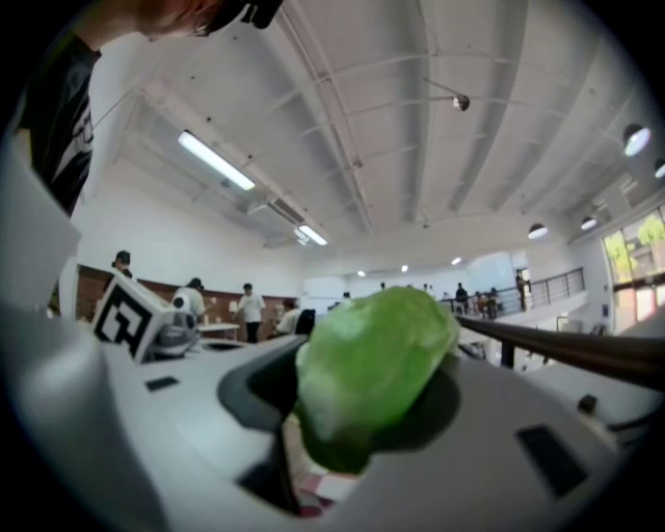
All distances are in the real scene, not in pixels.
<question>Distance between pixel x=416, y=153 and pixel x=350, y=188 please
No need to be exact.</question>
<answer>around 1.5 metres</answer>
<question>Which object, pixel x=416, y=153 or pixel x=390, y=253, has more distance to the camera?</question>
<answer>pixel x=390, y=253</answer>
<question>Who's closer to the camera, pixel x=399, y=254 or pixel x=338, y=138?</question>
<answer>pixel x=338, y=138</answer>
<question>Out of pixel x=394, y=255 and pixel x=350, y=188, which one is the farther away?</question>
<answer>pixel x=394, y=255</answer>
<question>Please tell me the depth of pixel x=218, y=261 as seen from the camera. No need to be exact.</question>
<answer>around 3.1 metres</answer>
